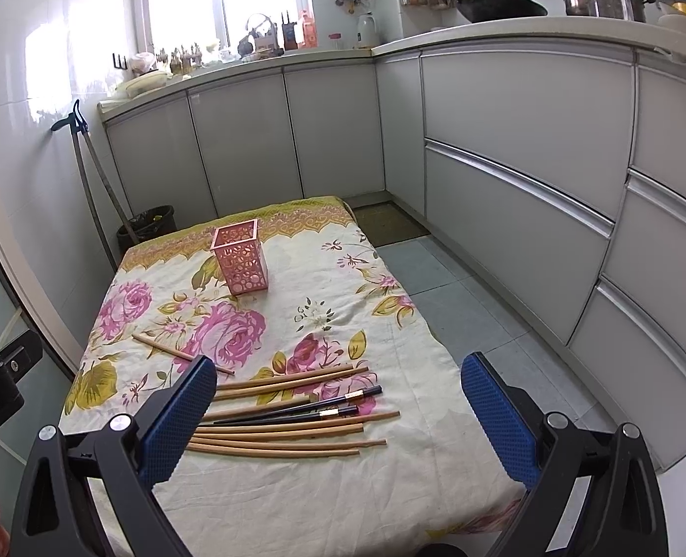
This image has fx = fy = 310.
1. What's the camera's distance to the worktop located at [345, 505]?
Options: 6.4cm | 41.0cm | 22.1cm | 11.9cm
22.1cm
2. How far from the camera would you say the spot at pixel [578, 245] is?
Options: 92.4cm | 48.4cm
48.4cm
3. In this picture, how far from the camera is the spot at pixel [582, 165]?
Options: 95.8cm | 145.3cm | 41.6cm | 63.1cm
41.6cm
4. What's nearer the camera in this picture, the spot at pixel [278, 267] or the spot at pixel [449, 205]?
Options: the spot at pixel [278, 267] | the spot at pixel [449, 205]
the spot at pixel [278, 267]
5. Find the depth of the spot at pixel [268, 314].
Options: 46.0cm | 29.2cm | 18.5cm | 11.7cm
46.0cm
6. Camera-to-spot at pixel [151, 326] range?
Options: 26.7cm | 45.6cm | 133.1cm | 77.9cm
45.6cm
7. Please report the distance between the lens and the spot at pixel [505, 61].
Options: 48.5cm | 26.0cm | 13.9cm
48.5cm
